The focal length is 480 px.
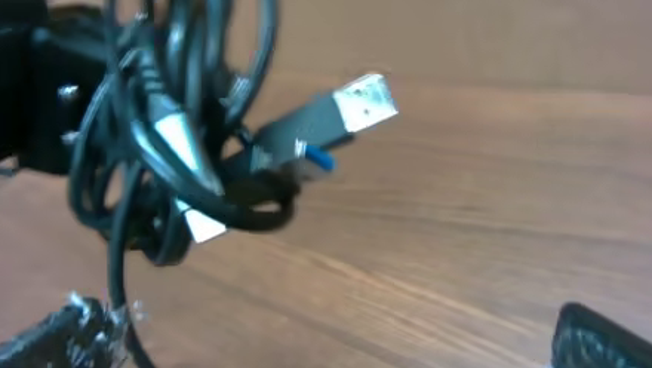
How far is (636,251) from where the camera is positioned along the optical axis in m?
0.448

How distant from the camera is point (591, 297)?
42.8 centimetres

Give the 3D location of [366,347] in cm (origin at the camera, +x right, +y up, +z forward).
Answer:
(3.8, -15.1, 45.7)

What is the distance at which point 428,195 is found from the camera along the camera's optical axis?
1.899 ft

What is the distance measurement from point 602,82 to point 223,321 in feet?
1.861

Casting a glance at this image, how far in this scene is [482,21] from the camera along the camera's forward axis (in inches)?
26.20

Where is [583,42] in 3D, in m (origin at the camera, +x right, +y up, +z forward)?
(0.338, 0.185, 0.607)

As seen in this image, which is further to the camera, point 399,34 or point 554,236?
point 399,34

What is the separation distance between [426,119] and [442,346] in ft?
1.154

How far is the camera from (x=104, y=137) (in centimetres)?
19.8

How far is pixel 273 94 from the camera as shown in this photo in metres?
0.874

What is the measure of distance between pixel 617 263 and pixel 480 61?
37.0 centimetres

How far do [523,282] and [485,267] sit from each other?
0.129 ft

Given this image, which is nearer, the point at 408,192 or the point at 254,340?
the point at 254,340

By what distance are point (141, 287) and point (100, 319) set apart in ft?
1.820

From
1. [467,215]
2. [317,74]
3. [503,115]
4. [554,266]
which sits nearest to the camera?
[554,266]

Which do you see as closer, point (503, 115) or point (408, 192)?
point (408, 192)

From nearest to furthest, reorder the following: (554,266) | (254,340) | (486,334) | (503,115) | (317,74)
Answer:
(486,334)
(554,266)
(254,340)
(503,115)
(317,74)

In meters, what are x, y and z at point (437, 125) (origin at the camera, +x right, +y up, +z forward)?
(0.159, 0.083, 0.673)

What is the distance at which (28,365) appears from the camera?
7.1 centimetres

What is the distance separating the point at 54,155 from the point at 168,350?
0.365 meters

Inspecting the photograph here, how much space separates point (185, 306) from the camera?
55.8 cm

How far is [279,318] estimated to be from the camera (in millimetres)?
509
